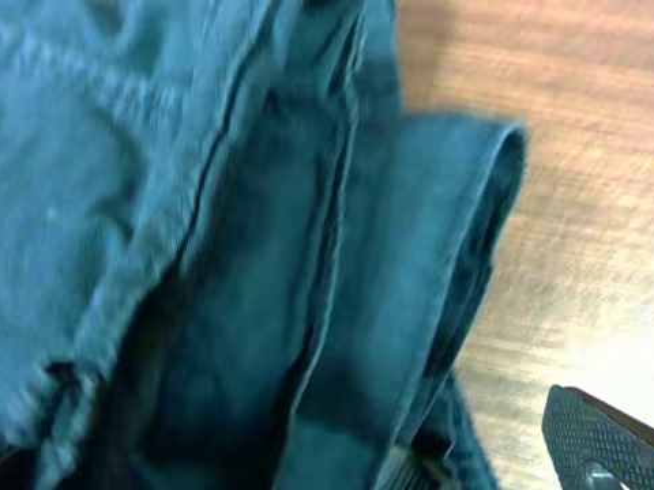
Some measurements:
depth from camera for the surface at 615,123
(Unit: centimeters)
The surface at 615,123 appears at a camera distance of 15.0cm.
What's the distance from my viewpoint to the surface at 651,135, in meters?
In camera coordinates, the surface at 651,135 has a depth of 0.147m.
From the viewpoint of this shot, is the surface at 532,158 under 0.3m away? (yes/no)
Yes.
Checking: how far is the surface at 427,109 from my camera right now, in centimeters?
The distance between the lens and the surface at 427,109 is 16.3cm.
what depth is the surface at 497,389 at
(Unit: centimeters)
Measured from the camera, the surface at 497,389 is 14.7cm away.
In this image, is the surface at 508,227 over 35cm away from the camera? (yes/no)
No.
